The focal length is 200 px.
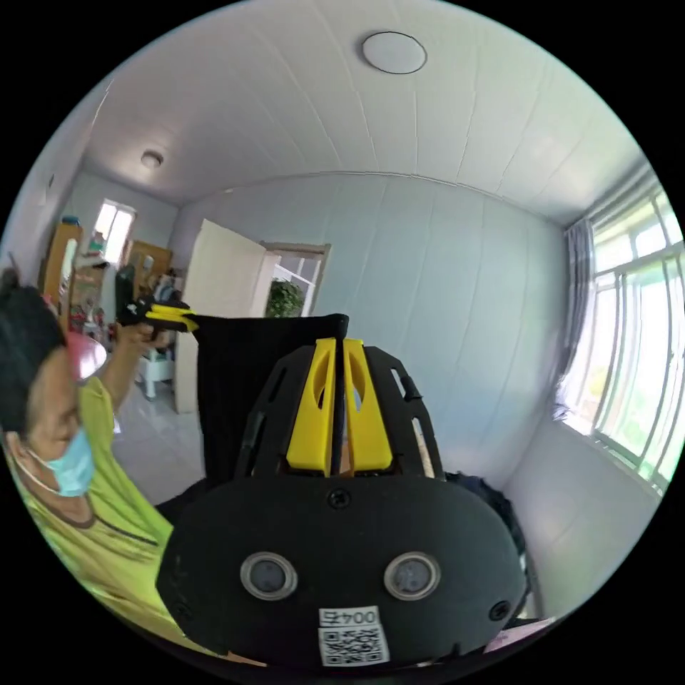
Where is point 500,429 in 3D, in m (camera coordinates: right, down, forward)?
(2.065, 1.058, 2.029)

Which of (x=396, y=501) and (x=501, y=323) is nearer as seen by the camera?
(x=396, y=501)

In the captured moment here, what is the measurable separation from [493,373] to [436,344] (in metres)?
0.846

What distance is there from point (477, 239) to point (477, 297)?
0.822 m

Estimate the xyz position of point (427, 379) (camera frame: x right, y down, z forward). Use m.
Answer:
(1.029, 0.379, 2.324)

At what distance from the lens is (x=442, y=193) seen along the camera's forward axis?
2.165 m

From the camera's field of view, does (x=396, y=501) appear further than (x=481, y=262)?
No

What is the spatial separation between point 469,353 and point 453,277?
97.0 cm

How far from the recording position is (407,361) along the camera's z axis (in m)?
2.383

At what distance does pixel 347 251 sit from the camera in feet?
8.664

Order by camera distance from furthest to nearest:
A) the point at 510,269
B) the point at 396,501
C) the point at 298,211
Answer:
the point at 298,211 > the point at 510,269 > the point at 396,501

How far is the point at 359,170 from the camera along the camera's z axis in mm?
2573

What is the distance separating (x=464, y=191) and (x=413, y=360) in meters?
2.614

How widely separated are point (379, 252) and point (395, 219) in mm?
574

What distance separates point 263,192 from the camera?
10.254 feet

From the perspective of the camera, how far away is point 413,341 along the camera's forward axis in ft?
7.844

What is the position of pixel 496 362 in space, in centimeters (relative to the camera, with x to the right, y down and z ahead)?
(188.6, 17.0, 205.6)

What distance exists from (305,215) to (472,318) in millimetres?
2967

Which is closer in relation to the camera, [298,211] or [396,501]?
[396,501]

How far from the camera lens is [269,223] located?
3048 mm

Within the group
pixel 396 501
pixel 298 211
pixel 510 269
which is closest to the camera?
pixel 396 501

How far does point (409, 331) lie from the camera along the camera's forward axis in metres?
2.407

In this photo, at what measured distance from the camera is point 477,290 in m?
2.108
